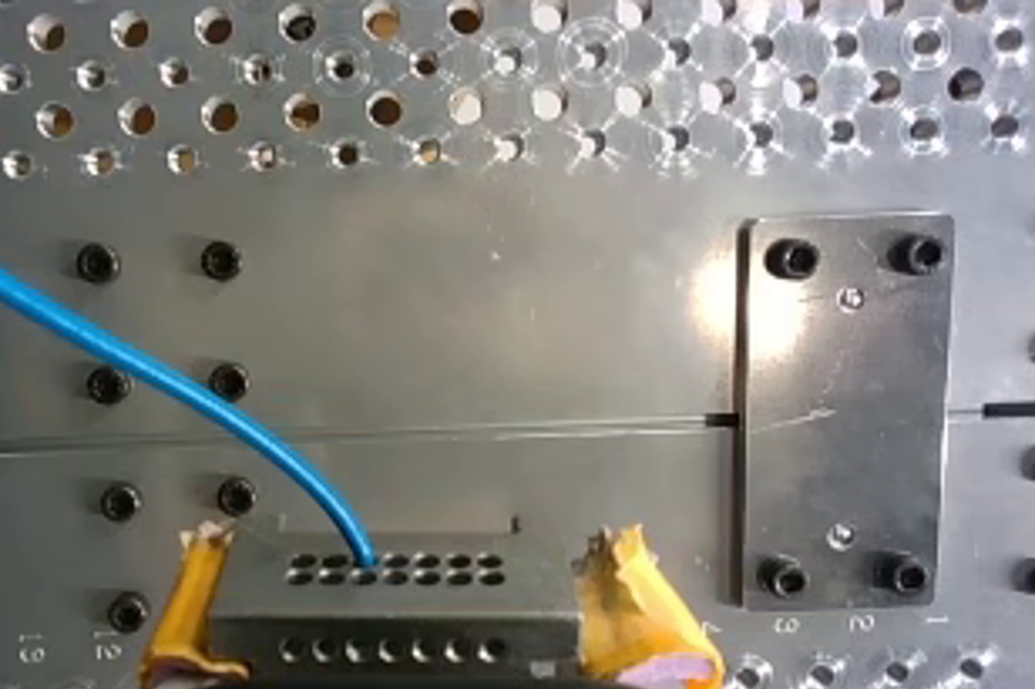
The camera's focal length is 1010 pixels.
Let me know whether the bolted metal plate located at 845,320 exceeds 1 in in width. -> yes
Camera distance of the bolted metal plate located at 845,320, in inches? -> Roughly 9.8 in from the viewpoint.
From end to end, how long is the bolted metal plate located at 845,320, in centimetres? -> Looks like 9.8 cm.
